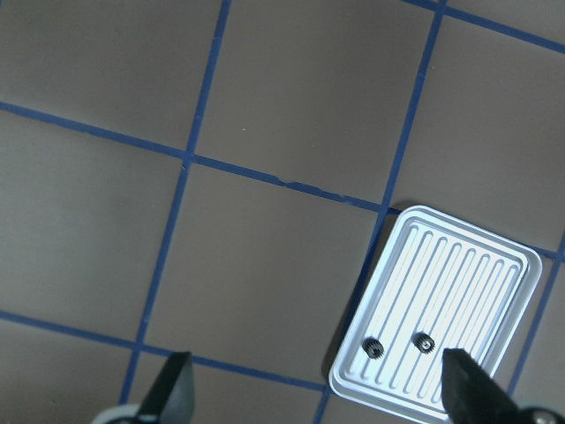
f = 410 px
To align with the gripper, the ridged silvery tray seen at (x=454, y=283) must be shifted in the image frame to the left.
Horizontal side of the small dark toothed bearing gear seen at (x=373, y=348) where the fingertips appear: left
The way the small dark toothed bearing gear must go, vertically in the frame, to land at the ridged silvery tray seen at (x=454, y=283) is up.
